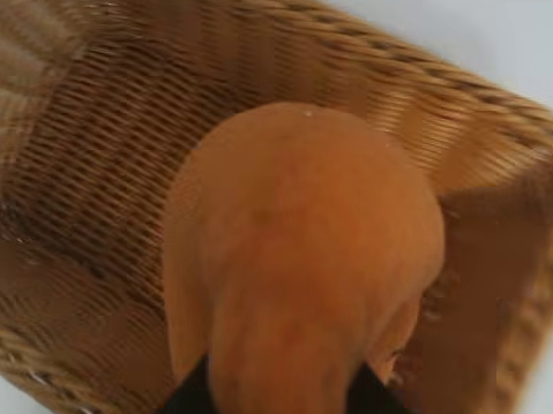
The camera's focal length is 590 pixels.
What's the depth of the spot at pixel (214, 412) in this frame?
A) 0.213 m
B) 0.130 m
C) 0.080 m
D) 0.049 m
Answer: C) 0.080 m
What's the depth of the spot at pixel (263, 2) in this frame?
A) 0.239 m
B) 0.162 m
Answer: A) 0.239 m
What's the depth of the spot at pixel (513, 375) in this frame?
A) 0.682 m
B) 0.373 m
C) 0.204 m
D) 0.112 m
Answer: C) 0.204 m
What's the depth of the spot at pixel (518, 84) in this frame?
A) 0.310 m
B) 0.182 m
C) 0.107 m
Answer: A) 0.310 m
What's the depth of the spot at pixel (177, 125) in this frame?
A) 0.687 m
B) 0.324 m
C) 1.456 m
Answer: B) 0.324 m
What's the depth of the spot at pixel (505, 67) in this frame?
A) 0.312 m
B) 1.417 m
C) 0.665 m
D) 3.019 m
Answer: A) 0.312 m
